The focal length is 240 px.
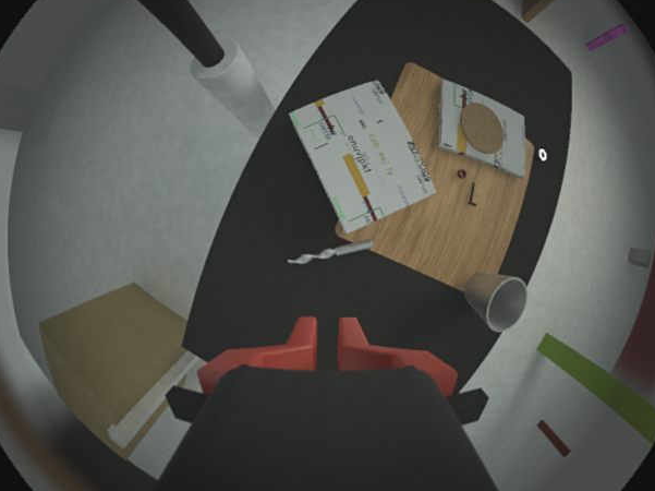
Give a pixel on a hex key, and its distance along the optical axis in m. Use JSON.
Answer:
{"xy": [471, 196], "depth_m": 0.303}

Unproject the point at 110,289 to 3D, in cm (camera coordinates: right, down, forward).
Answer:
(-146.3, 29.3, 110.6)

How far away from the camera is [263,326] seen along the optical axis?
0.34 m

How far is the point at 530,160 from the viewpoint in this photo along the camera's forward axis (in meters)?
0.29

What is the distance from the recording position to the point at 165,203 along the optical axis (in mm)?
1030

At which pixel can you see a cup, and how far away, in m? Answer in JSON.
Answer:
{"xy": [502, 301], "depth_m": 0.288}

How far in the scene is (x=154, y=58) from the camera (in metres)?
0.90

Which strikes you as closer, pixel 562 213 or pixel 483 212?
pixel 483 212

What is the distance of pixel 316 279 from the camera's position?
326 mm

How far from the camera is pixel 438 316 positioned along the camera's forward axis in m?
0.33

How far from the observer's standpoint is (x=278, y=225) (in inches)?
12.47

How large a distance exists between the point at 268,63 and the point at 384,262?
1.18m

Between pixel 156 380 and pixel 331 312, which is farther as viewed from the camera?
pixel 156 380

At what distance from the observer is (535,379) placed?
116.9 centimetres

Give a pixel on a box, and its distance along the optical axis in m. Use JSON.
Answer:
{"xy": [362, 154], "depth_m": 0.249}

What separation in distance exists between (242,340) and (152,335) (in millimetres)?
902

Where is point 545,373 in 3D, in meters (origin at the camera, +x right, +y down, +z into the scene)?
(1.821, 1.061, 1.166)

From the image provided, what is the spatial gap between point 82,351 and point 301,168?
3.504 feet

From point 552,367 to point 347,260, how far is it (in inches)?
89.55

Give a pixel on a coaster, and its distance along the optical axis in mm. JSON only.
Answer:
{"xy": [482, 128], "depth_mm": 277}

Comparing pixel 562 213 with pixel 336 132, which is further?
pixel 562 213

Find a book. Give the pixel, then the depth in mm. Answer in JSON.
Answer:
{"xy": [458, 142], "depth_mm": 286}

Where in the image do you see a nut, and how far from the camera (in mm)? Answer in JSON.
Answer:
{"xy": [541, 155], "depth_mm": 283}
